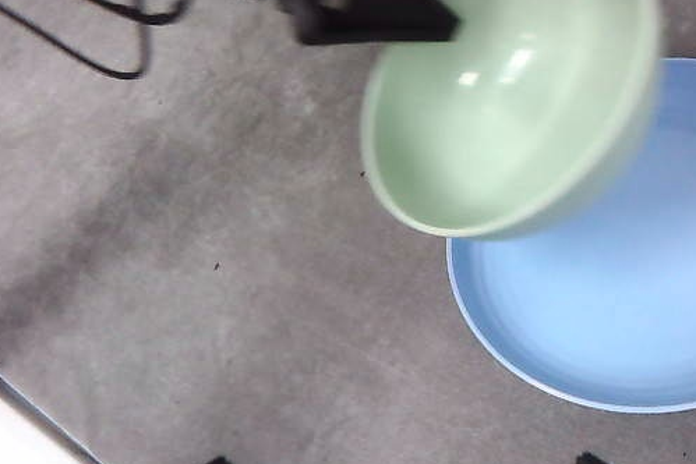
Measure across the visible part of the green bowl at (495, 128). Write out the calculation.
True size ≈ 13.4 cm
Edge pixels: (363, 114), (649, 114)
Apparent size = 649 − 363 = 286 px
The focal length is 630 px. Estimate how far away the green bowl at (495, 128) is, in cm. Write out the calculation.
Depth = focal length × true size / apparent size = 630 × 13.4 / 286 = 29.5 cm
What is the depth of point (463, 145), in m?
0.323
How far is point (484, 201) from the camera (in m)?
0.311
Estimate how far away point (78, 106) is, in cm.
56.6
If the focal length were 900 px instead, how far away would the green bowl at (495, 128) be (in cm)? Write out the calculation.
Depth = focal length × true size / apparent size = 900 × 13.4 / 286 = 42.2 cm
